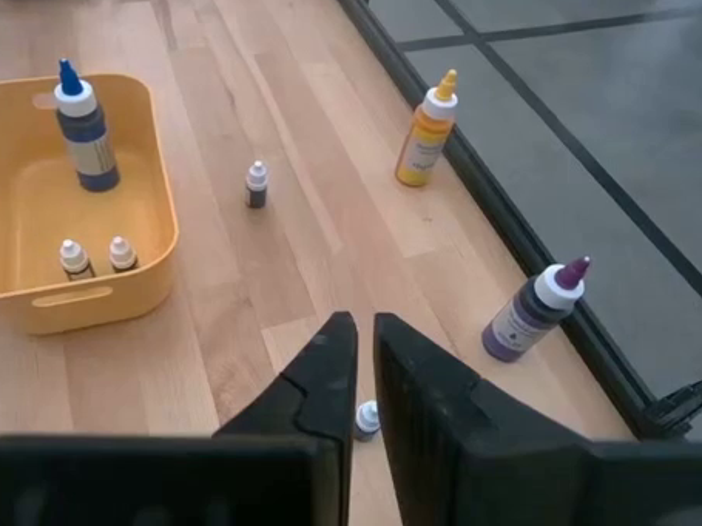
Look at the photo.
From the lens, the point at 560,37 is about 2411 millimeters away.
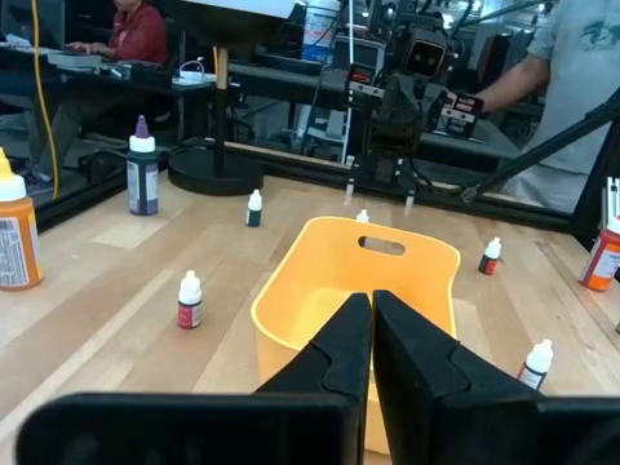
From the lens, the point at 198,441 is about 35 millimeters away.
